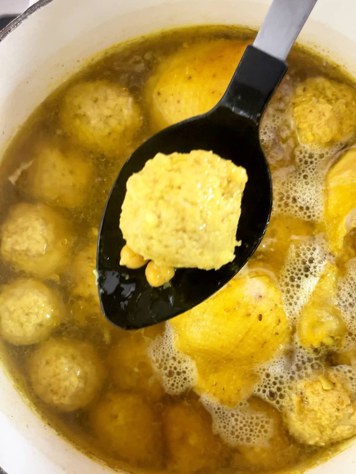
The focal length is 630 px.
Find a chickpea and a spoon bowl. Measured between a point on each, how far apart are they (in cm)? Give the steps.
Chickpea: pixel (158, 274), depth: about 24.8 cm
Spoon bowl: pixel (185, 280), depth: about 26.7 cm
Gap across the image: about 1.2 cm
Depth gap = 26.7 - 24.8 = 1.9 cm
Total distance = sqrt(gap across the image^2 + depth gap^2) = sqrt(1.2^2 + 1.9^2) = 2.2 cm
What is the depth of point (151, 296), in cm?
26.9
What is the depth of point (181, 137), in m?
0.268
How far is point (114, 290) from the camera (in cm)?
27.1
